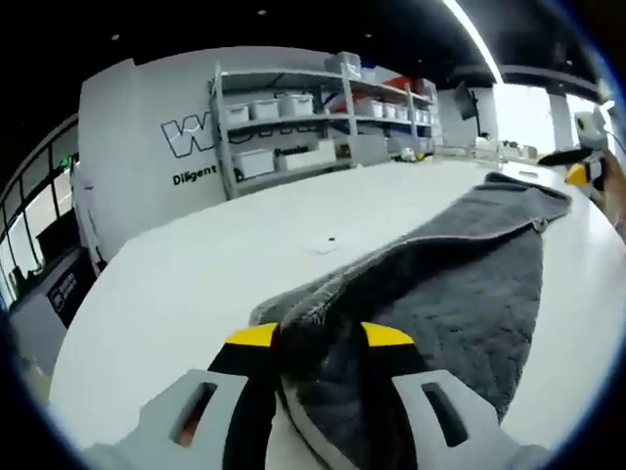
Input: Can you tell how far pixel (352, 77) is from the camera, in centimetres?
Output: Approx. 212.2 centimetres.
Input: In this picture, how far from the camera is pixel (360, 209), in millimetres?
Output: Approx. 388 millimetres.
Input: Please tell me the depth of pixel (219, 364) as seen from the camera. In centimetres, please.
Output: Approx. 7.2 centimetres.
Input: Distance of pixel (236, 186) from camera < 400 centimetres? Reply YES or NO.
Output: YES.
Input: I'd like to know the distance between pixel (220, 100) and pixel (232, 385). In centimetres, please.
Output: Approx. 198.2 centimetres.
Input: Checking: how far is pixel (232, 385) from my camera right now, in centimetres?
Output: Approx. 6.3 centimetres.
